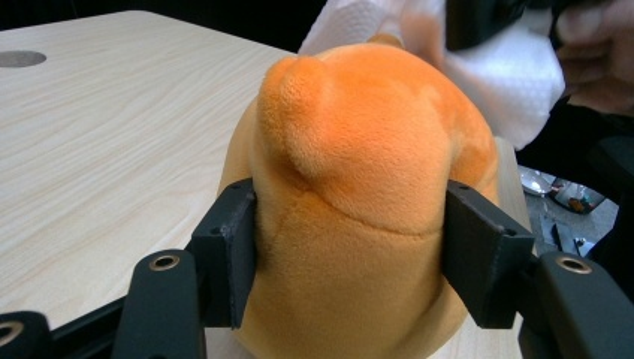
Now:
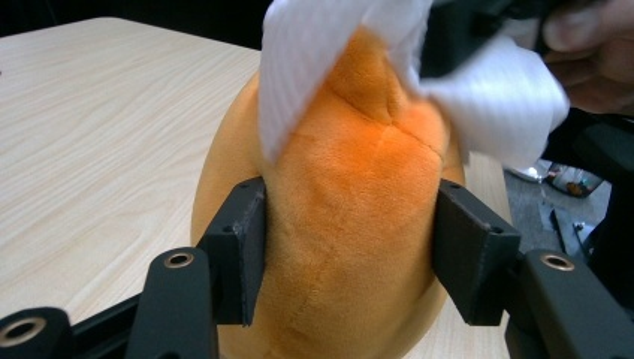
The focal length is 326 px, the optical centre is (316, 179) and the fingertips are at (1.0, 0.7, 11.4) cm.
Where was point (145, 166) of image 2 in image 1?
[188, 151]
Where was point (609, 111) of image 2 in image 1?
[618, 111]
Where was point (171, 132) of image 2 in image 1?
[209, 121]
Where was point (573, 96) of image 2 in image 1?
[586, 94]
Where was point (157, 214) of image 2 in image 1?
[203, 195]
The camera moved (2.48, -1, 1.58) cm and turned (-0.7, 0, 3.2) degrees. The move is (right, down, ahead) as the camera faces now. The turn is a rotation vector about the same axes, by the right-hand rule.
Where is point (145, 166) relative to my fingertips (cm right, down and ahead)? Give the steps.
Match in image 1: (188, 151)
Lens distortion: small
Corrected for the turn = (188, 151) rotated by (0.7, 0, -3.2) degrees = (186, 154)
Disparity in x = 186 - 145 = 41 px
Pixels from centre = 186 - 316 = -130 px
Depth = (focal length * move right - pixels from centre * move ahead) / disparity = (326 * 2.48 - (-130) * 1.58) / 41 = (808.48 - (-205.4)) / 41 = 1013.88 / 41 = 24.7 cm
Right of the camera = (x - centre x) * depth / focal length = (145 - 316) * 24.7 / 326 = -13.0 cm
Down from the camera = (y - centre y) * depth / focal length = (166 - 179) * 24.7 / 326 = -1.0 cm
From the fingertips = (right, down, depth) - fingertips = (-13.0, -1.0, 24.7) - (1.0, 0.7, 11.4) = (-14.0, -1.7, 13.3) cm
Between the fingers? no
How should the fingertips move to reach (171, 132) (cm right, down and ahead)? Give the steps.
Match in image 1: (209, 121)
Lens distortion: small
Corrected for the turn = (209, 121) rotated by (0.7, 0, -3.2) degrees = (206, 123)
Disparity in x = 206 - 171 = 35 px
Pixels from centre = 206 - 316 = -110 px
Depth = (focal length * move right - pixels from centre * move ahead) / disparity = (326 * 2.48 - (-110) * 1.58) / 35 = (808.48 - (-173.8)) / 35 = 982.28 / 35 = 28.1 cm
Right of the camera = (x - centre x) * depth / focal length = (171 - 316) * 28.1 / 326 = -12.5 cm
Down from the camera = (y - centre y) * depth / focal length = (132 - 179) * 28.1 / 326 = -4.1 cm
From the fingertips = (right, down, depth) - fingertips = (-12.5, -4.1, 28.1) - (1.0, 0.7, 11.4) = (-13.5, -4.8, 16.7) cm
Between the fingers? no
